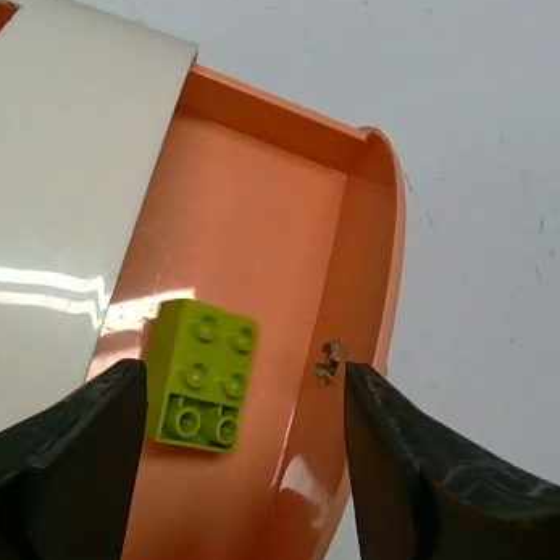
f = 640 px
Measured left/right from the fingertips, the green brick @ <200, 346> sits 17 millimeters to the left.
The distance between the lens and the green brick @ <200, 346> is 219 millimeters.
